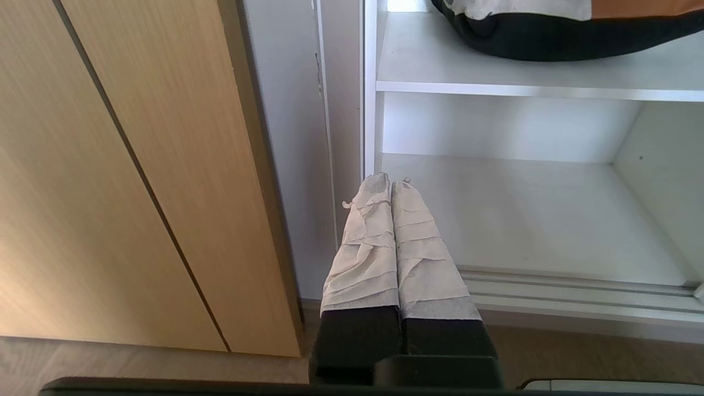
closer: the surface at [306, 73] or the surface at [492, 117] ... The surface at [306, 73].
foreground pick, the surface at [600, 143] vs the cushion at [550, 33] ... The cushion at [550, 33].
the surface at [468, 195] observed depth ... 100 cm.
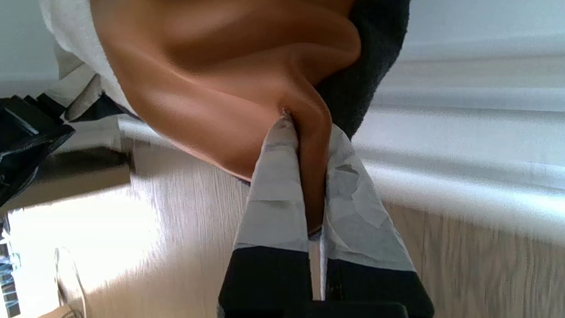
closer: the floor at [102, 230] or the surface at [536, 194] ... The surface at [536, 194].
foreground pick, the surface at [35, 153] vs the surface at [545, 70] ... The surface at [545, 70].
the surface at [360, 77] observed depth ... 13 cm.
